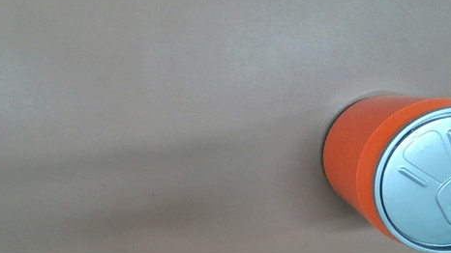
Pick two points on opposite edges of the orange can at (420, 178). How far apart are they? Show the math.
True size ≈ 16.7 cm
Edge pixels: (416, 248), (426, 98)
Size in the image = √((426 − 416)² + (248 − 98)²) = 150 px
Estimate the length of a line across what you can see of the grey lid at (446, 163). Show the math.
True size ≈ 15.9 cm
Edge pixels: (446, 109), (446, 252)
Size in the image = 252 − 109 = 143 px
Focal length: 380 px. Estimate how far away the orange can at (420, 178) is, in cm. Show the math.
Depth = focal length × true size / size in the image = 380 × 16.7 / 150 = 42.3 cm
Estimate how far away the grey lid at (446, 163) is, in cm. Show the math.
Depth = focal length × true size / size in the image = 380 × 15.9 / 143 = 42.3 cm
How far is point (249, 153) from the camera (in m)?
0.611
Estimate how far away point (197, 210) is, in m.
0.639
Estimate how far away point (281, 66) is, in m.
0.576
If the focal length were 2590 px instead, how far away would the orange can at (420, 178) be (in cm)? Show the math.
Depth = focal length × true size / size in the image = 2590 × 16.7 / 150 = 288.4 cm
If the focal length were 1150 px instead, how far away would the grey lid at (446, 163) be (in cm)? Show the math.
Depth = focal length × true size / size in the image = 1150 × 15.9 / 143 = 127.9 cm
